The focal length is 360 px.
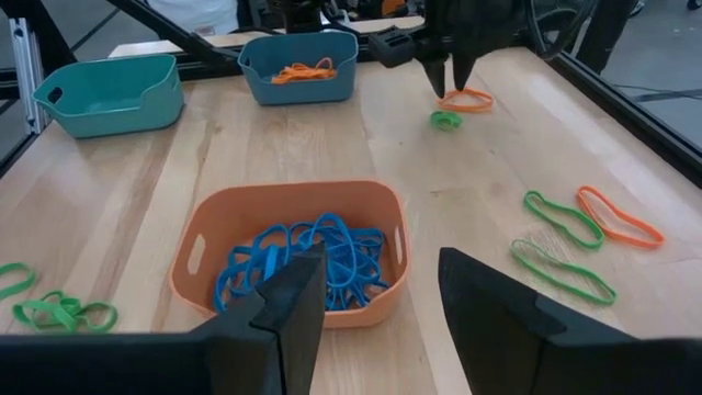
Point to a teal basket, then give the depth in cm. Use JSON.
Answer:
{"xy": [110, 93], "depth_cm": 49.3}

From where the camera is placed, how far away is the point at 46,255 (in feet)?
1.039

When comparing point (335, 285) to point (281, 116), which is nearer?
point (335, 285)

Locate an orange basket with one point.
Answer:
[293, 247]

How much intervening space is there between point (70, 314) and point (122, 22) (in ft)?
13.131

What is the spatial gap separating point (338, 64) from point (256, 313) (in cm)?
51.5

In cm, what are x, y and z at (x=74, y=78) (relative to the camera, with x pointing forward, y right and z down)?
(46.3, -36.6, -15.8)

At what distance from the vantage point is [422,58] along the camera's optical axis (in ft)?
1.268

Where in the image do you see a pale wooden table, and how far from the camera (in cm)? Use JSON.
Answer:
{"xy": [131, 188], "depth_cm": 37.6}

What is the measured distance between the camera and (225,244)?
0.293 meters

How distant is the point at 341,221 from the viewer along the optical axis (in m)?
0.282

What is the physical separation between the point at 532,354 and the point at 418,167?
1.068 feet

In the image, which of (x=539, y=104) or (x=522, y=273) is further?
(x=539, y=104)

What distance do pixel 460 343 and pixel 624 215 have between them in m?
0.311

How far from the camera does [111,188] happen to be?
14.86 inches

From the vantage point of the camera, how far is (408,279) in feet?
0.928

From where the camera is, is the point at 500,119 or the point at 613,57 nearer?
the point at 500,119

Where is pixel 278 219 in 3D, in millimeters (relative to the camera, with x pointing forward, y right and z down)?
(300, -62, 18)

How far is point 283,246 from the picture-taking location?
0.962 ft

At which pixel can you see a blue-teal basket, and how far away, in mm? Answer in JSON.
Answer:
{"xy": [298, 64], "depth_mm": 512}

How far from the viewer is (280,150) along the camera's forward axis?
411 mm
